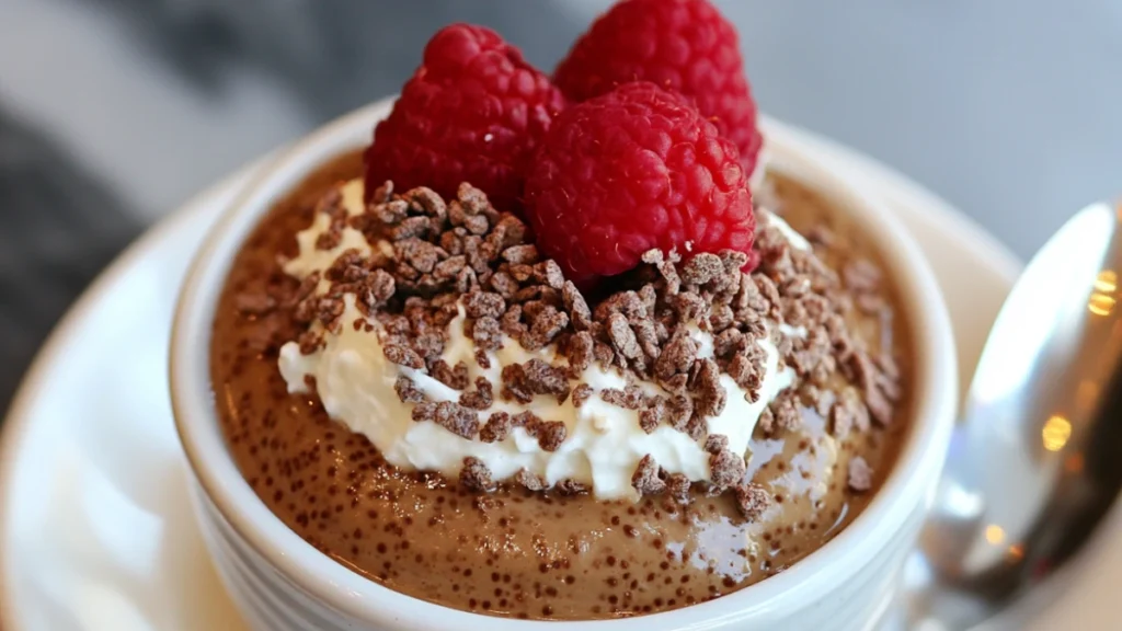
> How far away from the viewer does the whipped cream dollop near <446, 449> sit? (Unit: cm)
13.5cm
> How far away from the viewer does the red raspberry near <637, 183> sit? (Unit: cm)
13.7cm
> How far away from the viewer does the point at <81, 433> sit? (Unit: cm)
16.8cm
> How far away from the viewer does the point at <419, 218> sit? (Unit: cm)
14.5cm
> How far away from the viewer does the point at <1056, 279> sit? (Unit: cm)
17.7cm
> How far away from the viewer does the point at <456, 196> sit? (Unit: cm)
15.0cm
